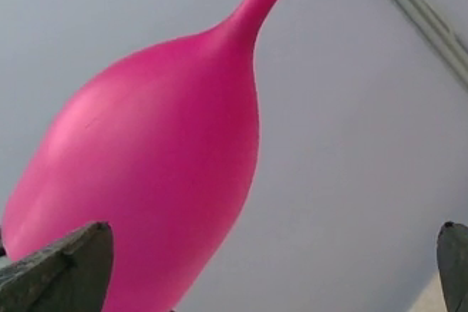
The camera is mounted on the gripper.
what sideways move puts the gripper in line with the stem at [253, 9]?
left 7 millimetres
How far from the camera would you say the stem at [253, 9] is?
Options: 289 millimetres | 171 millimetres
171 millimetres
